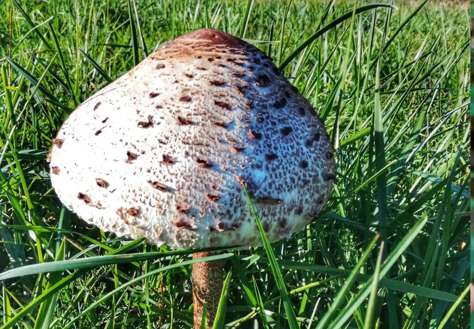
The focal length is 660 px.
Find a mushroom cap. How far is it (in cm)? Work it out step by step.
Pixel: (195, 150)
Endpoints: (53, 157), (330, 142)
Span in pixels = √((330 - 53)² + (157 - 142)²) = 277 px
Physical span ≈ 12.5 cm
Depth = focal length · physical span / span in pixels = 660 · 12.5 / 277 = 29.8 cm
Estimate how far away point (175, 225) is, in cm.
28.4
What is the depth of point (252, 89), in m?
0.31
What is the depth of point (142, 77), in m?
0.32
